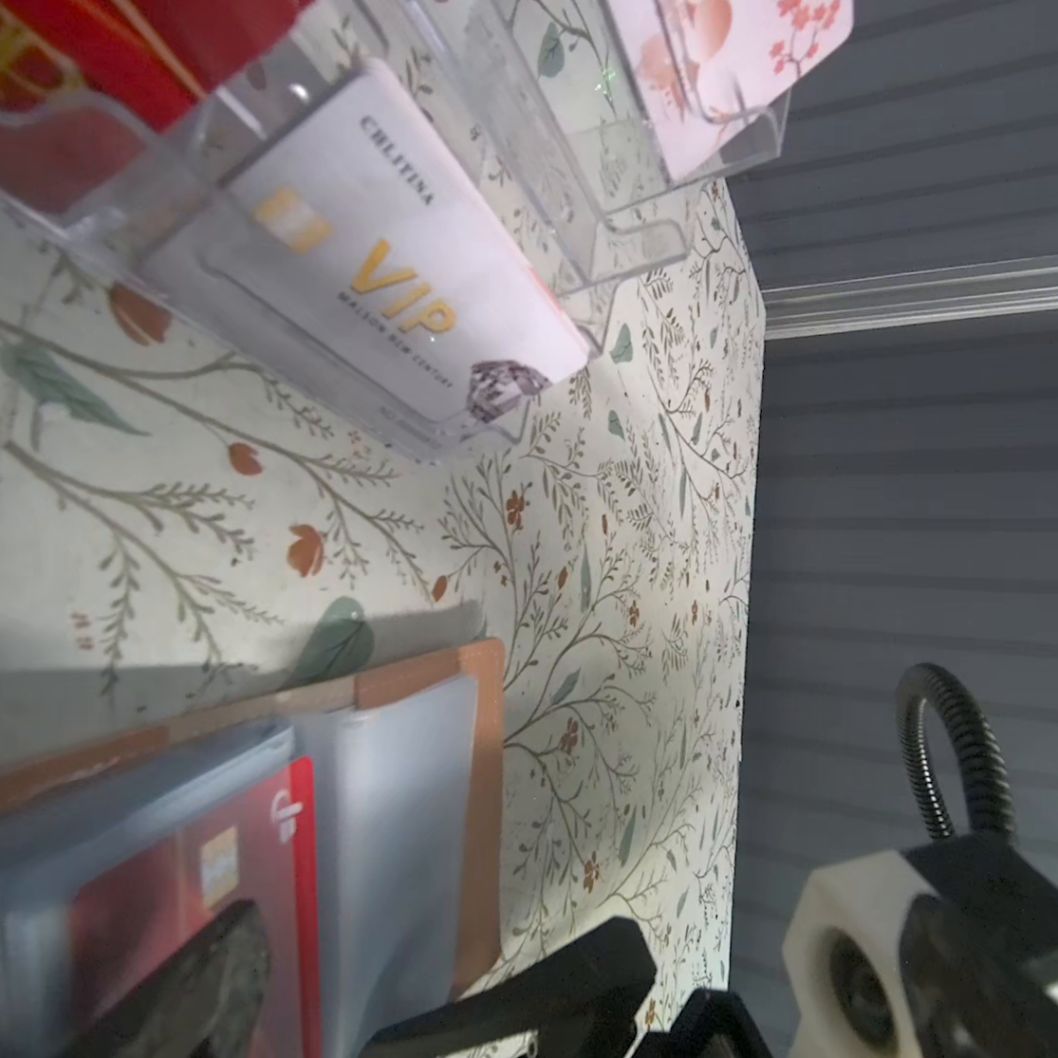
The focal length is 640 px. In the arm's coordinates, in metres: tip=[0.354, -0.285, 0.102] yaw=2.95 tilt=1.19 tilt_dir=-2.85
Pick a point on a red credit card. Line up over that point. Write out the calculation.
Red credit card: pixel (241, 855)
Spot straight below the gripper: (256, 856)
Gap right in the picture: about -0.003 m
Gap up in the picture: about 0.001 m
Picture right, in the arm's axes = (cos(yaw), sin(yaw)) = (cos(2.95), sin(2.95)) = (-0.982, 0.190)
Picture up, in the arm's axes = (-sin(yaw), cos(yaw)) = (-0.190, -0.982)
Move = gap right * picture right + gap up * picture up = -0.003 * (-0.982, 0.190) + 0.001 * (-0.190, -0.982) = (0.003, -0.002) m
Target = tip + move = (0.354, -0.285) + (0.003, -0.002) = (0.357, -0.287) m
Length of the move = sqrt(0.003^2 + (-0.002)^2) = 0.004 m
Lined up already (within 0.02 m)? 0.004 < 0.02, so yes
